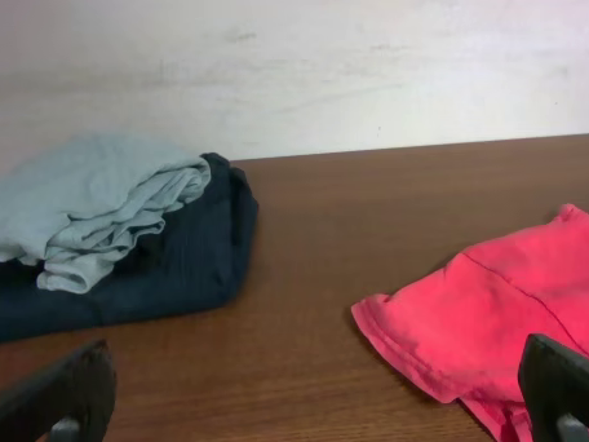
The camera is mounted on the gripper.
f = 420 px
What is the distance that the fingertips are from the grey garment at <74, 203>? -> 31.3 cm
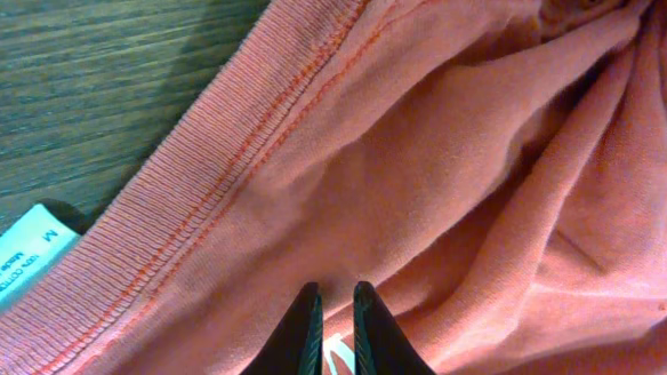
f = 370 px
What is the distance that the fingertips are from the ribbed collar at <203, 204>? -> 4.2 cm
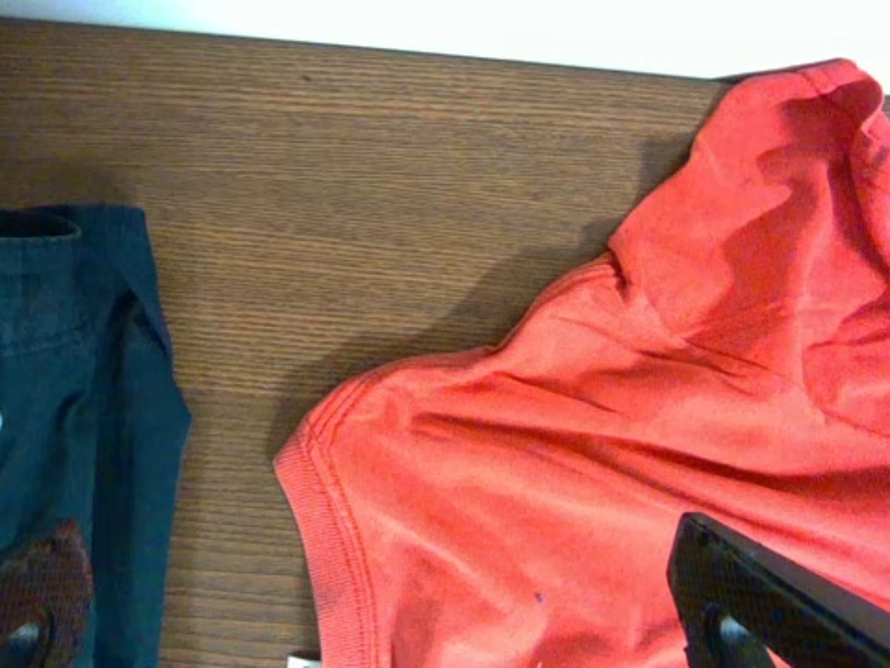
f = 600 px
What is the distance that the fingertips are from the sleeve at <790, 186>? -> 25.4 cm
